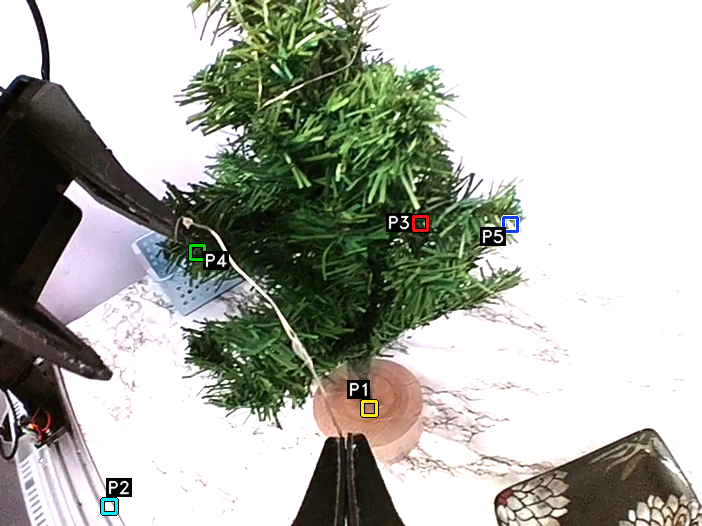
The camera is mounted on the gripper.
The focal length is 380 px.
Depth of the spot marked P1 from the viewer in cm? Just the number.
34.0

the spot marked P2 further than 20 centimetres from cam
yes

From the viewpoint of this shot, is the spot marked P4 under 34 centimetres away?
yes

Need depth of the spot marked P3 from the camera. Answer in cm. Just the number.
17.9

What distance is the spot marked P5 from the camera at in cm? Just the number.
17.3

